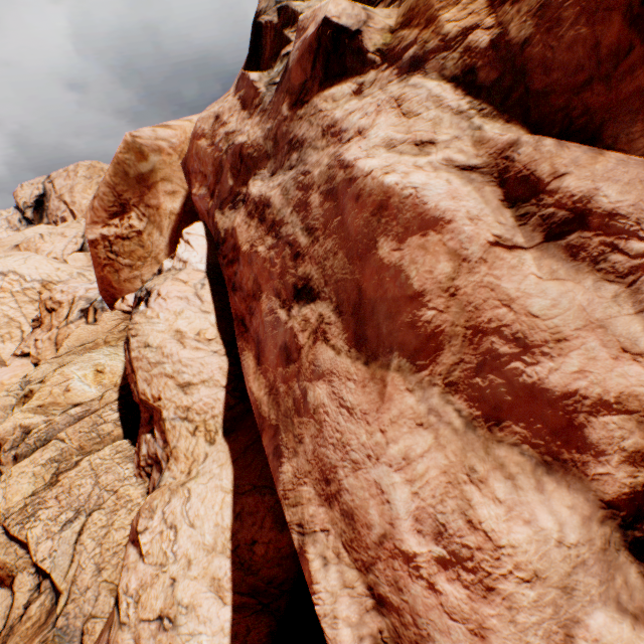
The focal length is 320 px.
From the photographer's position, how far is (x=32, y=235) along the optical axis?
48.2m

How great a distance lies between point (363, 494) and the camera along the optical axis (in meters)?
1.62

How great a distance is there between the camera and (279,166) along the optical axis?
3.11m

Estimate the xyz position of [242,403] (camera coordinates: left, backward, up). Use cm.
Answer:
(85, -342, -86)

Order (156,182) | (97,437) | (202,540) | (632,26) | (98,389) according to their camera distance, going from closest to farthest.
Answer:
(632,26), (202,540), (97,437), (98,389), (156,182)

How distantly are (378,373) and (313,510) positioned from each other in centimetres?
87

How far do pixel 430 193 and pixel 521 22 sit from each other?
43.0 inches

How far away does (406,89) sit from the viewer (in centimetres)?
208

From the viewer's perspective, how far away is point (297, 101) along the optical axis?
3037 millimetres

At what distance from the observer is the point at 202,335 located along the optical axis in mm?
3539

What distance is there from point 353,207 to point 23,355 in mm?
31854

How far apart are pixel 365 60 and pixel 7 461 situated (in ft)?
20.3

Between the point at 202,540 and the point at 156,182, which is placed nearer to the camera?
the point at 202,540

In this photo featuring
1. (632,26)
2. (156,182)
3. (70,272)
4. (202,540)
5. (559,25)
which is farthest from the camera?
(70,272)

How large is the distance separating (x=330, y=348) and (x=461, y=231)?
3.26 ft

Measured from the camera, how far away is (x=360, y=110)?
2.35 meters

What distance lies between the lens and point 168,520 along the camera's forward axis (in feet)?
9.18

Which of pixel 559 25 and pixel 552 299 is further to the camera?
pixel 559 25

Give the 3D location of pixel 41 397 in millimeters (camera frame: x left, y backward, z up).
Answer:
(3814, -4383, -1034)

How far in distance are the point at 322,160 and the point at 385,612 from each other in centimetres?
277

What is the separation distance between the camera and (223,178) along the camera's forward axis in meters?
4.04

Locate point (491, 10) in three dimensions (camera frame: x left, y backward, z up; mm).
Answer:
(-991, -1883, 1821)

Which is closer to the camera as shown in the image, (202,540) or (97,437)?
(202,540)
